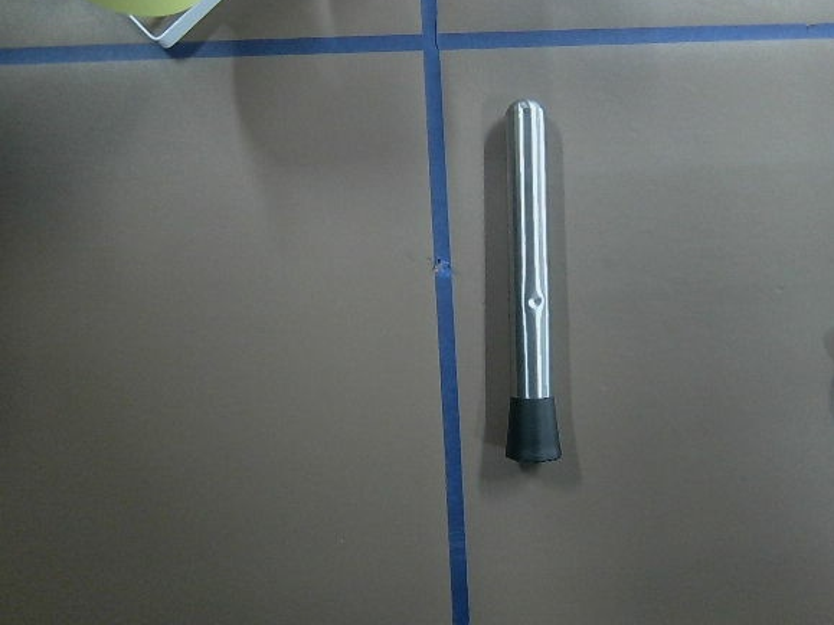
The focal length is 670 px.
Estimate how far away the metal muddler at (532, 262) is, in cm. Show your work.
Actual size ≈ 20.5 cm
Edges: (532, 101), (532, 461)
Size in the image = 461 - 101 = 360 px
Distance from the camera = focal length * actual size / size in the image = 670 * 20.5 / 360 = 38.2 cm
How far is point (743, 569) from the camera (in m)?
0.407
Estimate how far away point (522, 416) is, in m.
0.379
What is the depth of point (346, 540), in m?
0.392
